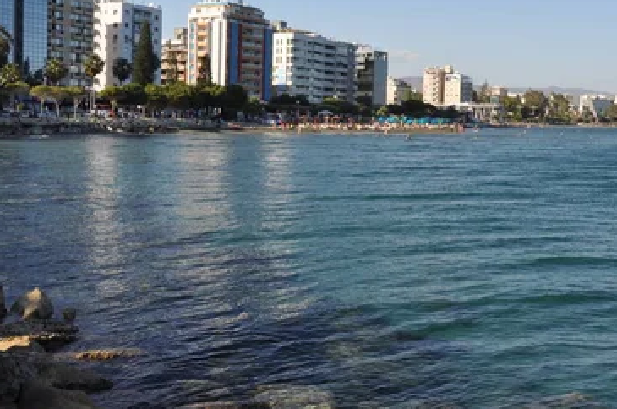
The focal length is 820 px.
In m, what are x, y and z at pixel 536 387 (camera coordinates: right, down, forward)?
(3.17, 2.54, 11.49)

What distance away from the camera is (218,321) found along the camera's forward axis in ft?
48.5

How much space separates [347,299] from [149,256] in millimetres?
6803

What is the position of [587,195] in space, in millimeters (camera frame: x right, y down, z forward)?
(13583, -456, 39779)

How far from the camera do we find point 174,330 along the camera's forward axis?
14.2 meters

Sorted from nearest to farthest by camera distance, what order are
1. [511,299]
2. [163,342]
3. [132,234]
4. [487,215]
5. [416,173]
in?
[163,342], [511,299], [132,234], [487,215], [416,173]

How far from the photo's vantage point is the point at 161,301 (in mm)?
16226

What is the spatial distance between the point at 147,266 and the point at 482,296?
808cm

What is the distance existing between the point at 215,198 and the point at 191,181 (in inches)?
336

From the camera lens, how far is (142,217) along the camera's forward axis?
29102 millimetres

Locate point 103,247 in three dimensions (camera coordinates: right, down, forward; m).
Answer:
(-5.60, 1.17, 22.57)

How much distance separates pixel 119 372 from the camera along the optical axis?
11877 millimetres

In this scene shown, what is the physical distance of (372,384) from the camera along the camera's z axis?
37.8ft

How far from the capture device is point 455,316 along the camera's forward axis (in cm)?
1521

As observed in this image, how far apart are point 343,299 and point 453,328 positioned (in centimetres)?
289

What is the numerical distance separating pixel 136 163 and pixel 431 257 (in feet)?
126

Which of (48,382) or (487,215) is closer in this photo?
(48,382)

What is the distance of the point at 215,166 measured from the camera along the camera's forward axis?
5569 centimetres

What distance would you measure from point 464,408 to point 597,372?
266 cm

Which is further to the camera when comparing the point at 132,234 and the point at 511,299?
the point at 132,234

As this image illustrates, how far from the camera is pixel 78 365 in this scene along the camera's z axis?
39.6 feet

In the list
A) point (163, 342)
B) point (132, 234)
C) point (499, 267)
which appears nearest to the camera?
point (163, 342)

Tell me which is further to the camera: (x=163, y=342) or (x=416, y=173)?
(x=416, y=173)
